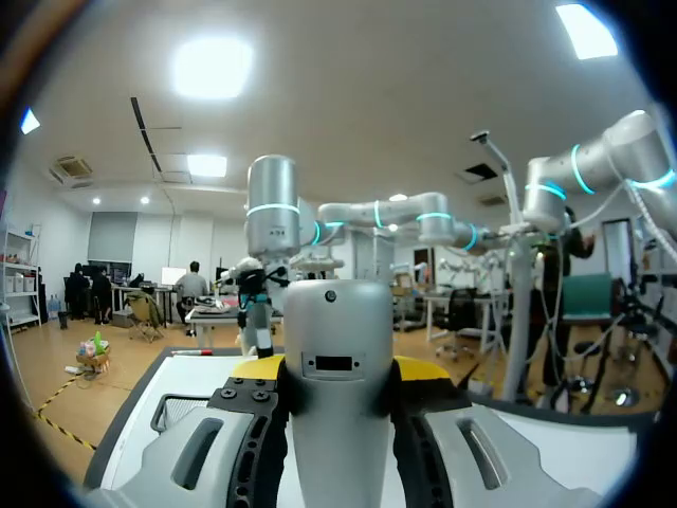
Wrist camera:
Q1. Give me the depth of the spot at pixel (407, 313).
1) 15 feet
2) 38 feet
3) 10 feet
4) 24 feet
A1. 1) 15 feet

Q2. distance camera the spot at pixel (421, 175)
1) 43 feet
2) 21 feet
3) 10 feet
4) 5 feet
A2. 3) 10 feet

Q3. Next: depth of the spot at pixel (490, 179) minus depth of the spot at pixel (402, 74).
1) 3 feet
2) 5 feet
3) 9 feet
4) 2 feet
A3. 2) 5 feet

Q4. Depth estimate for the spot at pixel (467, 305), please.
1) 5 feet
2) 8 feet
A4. 2) 8 feet

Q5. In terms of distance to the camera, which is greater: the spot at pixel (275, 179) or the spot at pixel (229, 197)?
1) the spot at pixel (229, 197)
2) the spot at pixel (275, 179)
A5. 1) the spot at pixel (229, 197)

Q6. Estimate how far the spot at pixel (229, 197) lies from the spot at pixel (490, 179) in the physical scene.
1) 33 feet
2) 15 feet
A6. 2) 15 feet

